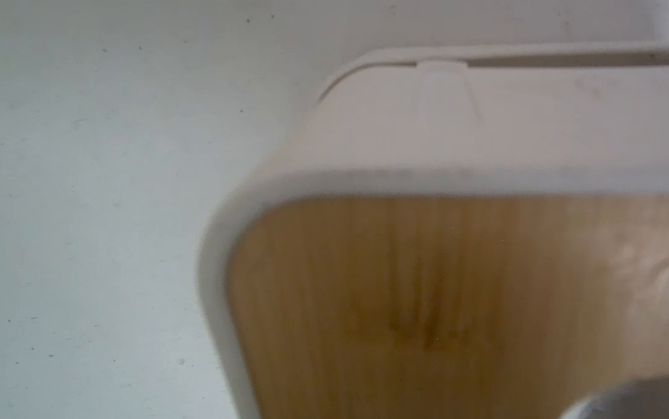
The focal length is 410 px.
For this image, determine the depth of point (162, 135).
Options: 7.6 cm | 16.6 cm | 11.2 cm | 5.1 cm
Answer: 16.6 cm
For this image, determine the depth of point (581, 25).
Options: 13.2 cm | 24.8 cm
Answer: 13.2 cm
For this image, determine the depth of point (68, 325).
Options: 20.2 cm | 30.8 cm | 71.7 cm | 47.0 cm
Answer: 20.2 cm
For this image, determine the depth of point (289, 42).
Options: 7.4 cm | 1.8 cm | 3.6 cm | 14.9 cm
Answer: 14.9 cm
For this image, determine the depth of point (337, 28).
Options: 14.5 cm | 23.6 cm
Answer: 14.5 cm
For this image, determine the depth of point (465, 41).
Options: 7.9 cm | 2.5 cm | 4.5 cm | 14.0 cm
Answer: 14.0 cm
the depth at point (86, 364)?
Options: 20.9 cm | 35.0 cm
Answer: 20.9 cm
